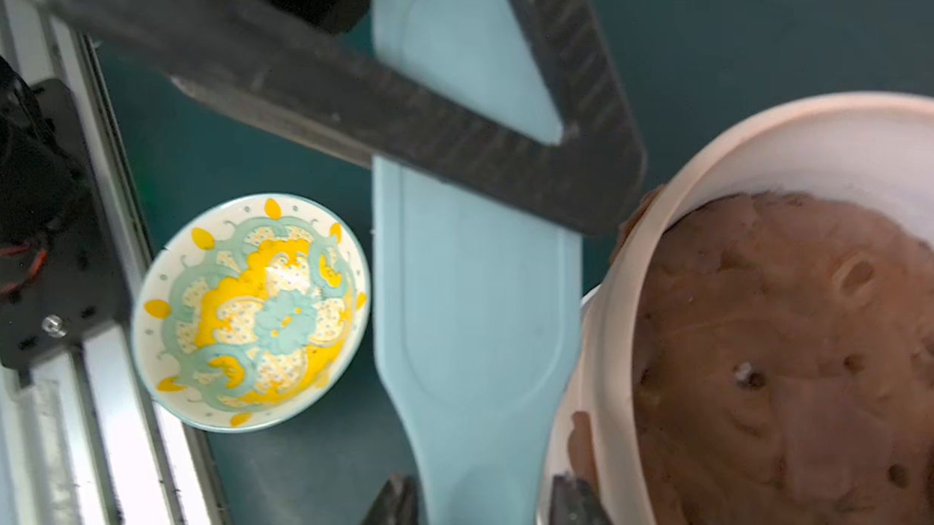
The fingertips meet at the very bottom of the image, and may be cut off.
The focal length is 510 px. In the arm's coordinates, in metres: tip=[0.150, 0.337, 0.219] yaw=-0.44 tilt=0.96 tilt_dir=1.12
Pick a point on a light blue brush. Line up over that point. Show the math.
Light blue brush: at (475, 284)
Spot straight below the gripper: (470, 512)
Offset right in the picture: about 0.000 m
Offset up in the picture: about 0.028 m
Picture right, in the arm's axes = (cos(yaw), sin(yaw)) = (cos(-0.44), sin(-0.44)) = (0.905, -0.426)
Picture up, in the arm's axes = (-sin(yaw), cos(yaw)) = (0.426, 0.905)
Move = offset right * picture right + offset up * picture up = 0.000 * (0.905, -0.426) + 0.028 * (0.426, 0.905) = (0.012, 0.025) m
Goal = tip + move = (0.150, 0.337) + (0.012, 0.025) = (0.162, 0.362) m
Length of the move = sqrt(0.012^2 + 0.025^2) = 0.028 m
Lined up already (within 0.02 m)? 0.028 >= 0.02, so no
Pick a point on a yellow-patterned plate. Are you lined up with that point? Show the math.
Yellow-patterned plate: at (251, 305)
Spot straight below the gripper: (470, 512)
Offset right in the picture: about -0.139 m
Offset up in the picture: about 0.109 m
Picture right, in the arm's axes = (cos(yaw), sin(yaw)) = (cos(-0.44), sin(-0.44)) = (0.905, -0.426)
Picture up, in the arm's axes = (-sin(yaw), cos(yaw)) = (0.426, 0.905)
Move = offset right * picture right + offset up * picture up = -0.139 * (0.905, -0.426) + 0.109 * (0.426, 0.905) = (-0.079, 0.158) m
Goal = tip + move = (0.150, 0.337) + (-0.079, 0.158) = (0.071, 0.495) m
Length of the move = sqrt((-0.079)^2 + 0.158^2) = 0.177 m
Lined up (within 0.02 m)? 0.177 >= 0.02, so no
